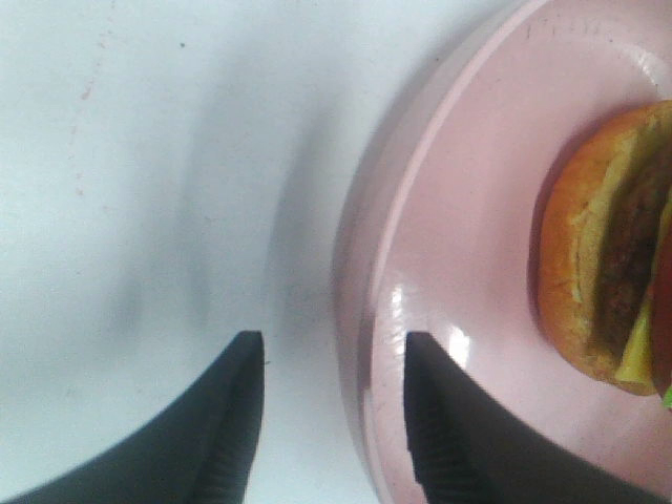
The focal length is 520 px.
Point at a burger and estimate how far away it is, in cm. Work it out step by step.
Location: (604, 253)
Edges: (603, 125), (603, 381)
Apparent size = 381 − 125 = 256 px
Real size ≈ 8.6 cm
Distance = focal length × real size ÷ apparent size = 520 × 8.6 ÷ 256 = 17.5 cm
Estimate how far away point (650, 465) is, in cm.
22.7
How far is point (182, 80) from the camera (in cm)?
12.8
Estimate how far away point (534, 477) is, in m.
0.07
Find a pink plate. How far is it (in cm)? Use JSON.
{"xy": [473, 210], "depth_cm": 17.6}
